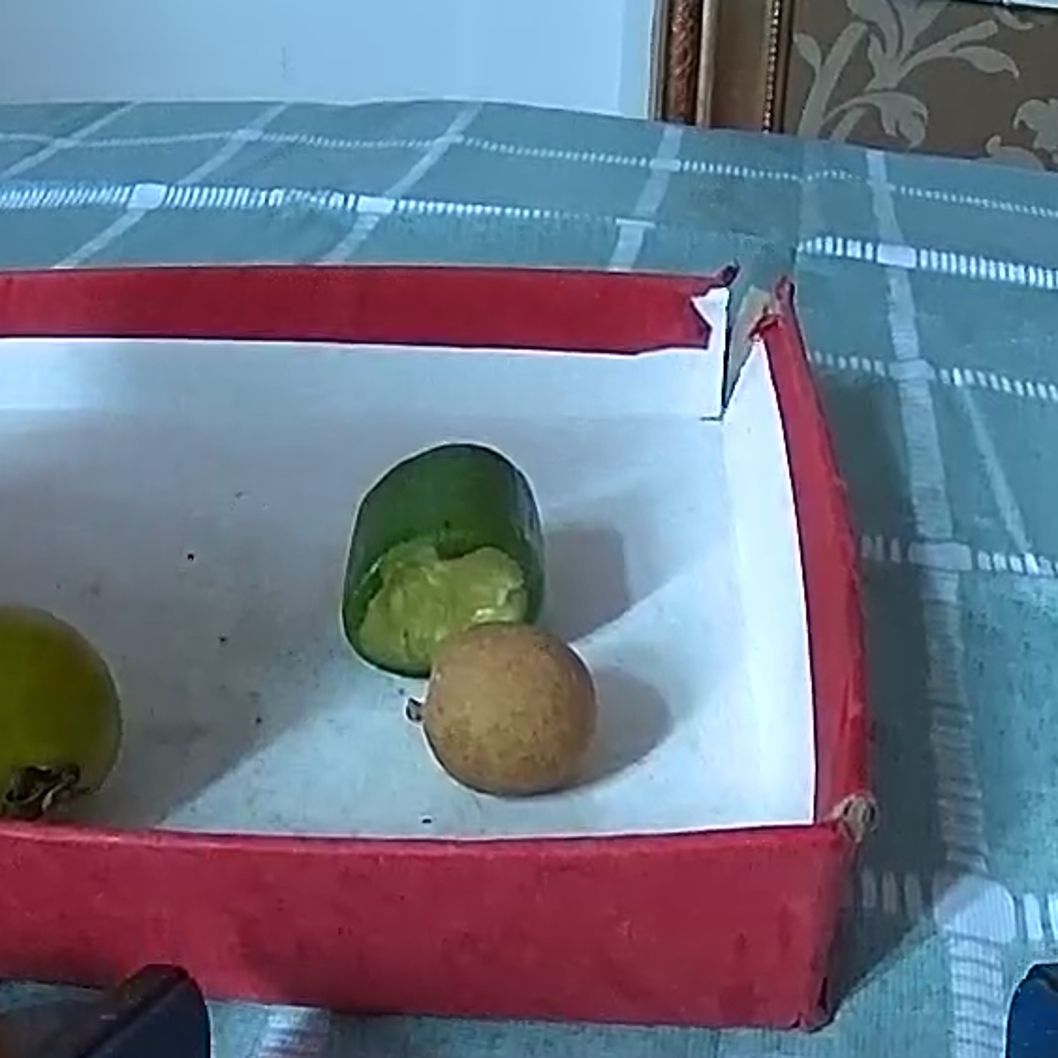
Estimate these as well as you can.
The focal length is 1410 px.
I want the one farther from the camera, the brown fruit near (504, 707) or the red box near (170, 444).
red box
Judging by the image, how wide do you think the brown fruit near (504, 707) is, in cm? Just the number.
2.6
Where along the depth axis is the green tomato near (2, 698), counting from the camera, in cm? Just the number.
18.2
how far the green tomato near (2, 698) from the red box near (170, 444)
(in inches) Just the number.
5.2
